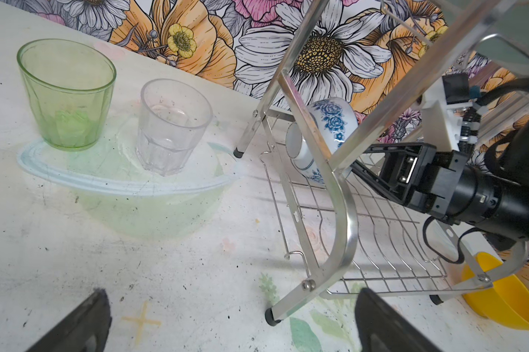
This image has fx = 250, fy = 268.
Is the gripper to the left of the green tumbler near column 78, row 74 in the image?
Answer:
No
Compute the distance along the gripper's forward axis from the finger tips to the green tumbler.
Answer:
10 inches
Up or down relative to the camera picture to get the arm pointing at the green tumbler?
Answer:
Up
